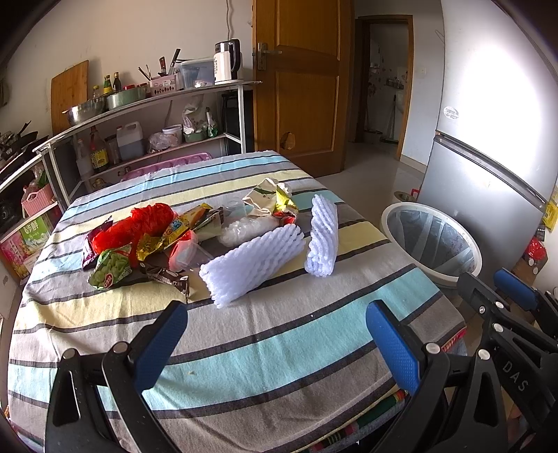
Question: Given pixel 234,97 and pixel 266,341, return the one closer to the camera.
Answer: pixel 266,341

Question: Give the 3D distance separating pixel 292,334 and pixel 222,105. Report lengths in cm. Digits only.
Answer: 146.6

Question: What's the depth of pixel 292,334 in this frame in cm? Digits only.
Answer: 16.8

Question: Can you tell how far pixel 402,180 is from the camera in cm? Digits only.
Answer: 172.9

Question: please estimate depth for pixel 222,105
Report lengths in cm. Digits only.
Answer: 119.7

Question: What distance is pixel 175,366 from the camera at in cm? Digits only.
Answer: 13.9

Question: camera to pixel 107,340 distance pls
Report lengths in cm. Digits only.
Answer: 14.3

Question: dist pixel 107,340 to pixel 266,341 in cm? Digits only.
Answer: 15.8

